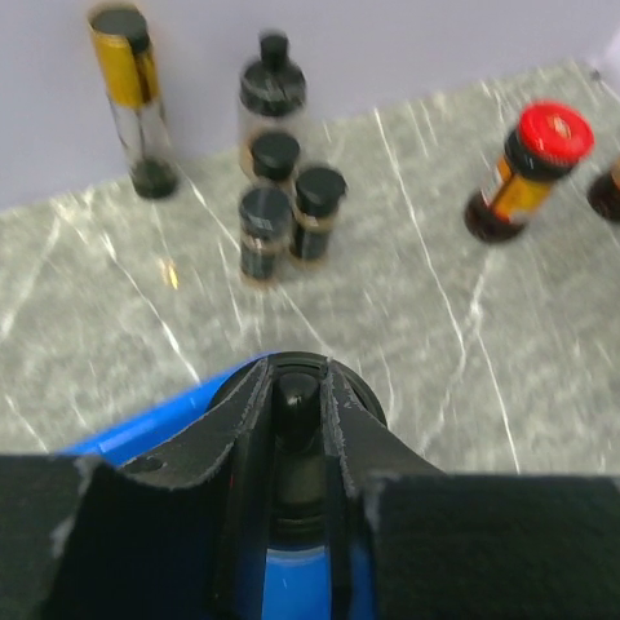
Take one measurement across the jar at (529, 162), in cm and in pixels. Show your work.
Real span: about 14.3 cm
Opposite edges: (470, 232), (574, 110)
Apparent span = sqrt((574 - 470)^2 + (232 - 110)^2) = 160 px
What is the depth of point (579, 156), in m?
0.411
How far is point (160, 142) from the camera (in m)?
0.445
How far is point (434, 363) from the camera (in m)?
0.457
